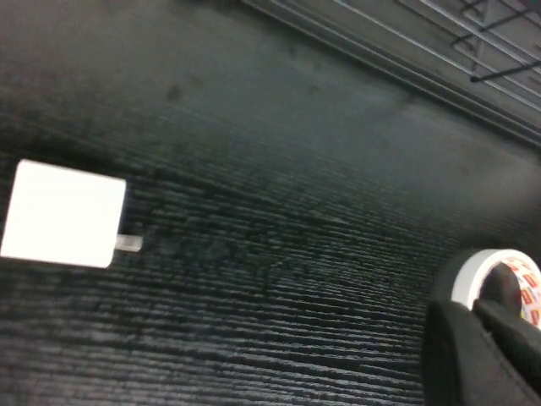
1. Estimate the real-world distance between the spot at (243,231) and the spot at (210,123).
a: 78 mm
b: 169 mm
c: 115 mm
a
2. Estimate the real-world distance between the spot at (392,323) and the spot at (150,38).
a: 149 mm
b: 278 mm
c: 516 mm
b
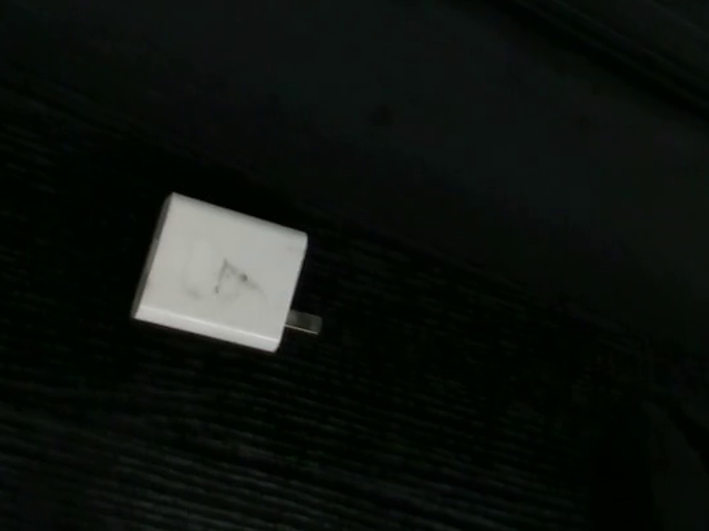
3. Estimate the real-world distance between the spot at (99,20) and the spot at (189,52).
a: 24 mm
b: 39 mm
b
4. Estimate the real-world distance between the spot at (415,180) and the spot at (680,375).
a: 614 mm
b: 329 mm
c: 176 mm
c
